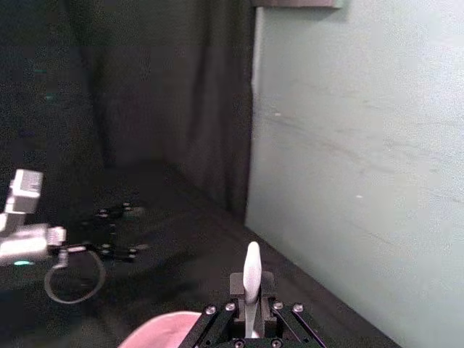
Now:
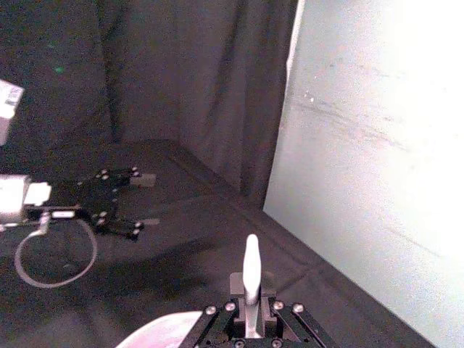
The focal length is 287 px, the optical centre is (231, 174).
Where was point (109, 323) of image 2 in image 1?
[119, 325]
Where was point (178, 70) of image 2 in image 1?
[157, 100]
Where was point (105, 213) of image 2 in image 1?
[107, 245]
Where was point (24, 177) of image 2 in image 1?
[45, 225]
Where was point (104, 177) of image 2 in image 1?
[103, 215]
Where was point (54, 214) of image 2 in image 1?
[69, 250]
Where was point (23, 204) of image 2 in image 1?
[47, 245]
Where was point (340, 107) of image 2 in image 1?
[300, 121]
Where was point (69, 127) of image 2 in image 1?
[67, 161]
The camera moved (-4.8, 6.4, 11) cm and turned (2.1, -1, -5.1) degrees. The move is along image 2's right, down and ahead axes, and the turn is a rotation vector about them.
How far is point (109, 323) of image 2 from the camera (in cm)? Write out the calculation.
In image 1: (119, 325)
Lens distortion: small
Without the rotation = (119, 325) rotated by (-2.1, 1, 5.1) degrees = (109, 327)
Shift in y = 327 - 323 = 4 px, too small to triangulate
Depth by eye ~ 33.0 cm
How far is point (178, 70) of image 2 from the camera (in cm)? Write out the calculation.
In image 1: (157, 100)
Lens distortion: small
Without the rotation = (157, 100) rotated by (-2.1, 1, 5.1) degrees = (169, 105)
Shift in y = 105 - 70 = 35 px
Pixels from centre = 105 - 174 = -69 px
Depth = (focal length * move down - pixels from centre * move ahead) / shift = (287 * 6.4 - (-69) * 11) / 35 = (1836.8 - (-759)) / 35 = 2595.8 / 35 = 74.2 cm
